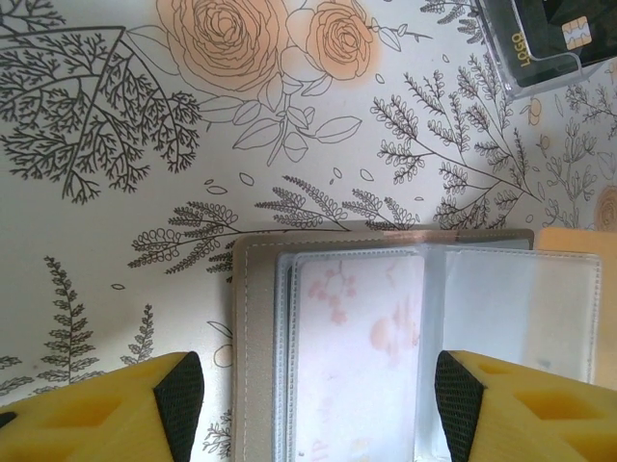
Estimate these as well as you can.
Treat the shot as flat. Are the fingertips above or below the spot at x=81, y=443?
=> above
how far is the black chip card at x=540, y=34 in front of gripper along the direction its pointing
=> approx. 11 cm
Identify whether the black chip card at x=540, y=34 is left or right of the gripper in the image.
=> right
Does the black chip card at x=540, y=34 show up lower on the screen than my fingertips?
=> no
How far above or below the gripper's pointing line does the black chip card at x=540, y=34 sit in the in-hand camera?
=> up 8 cm
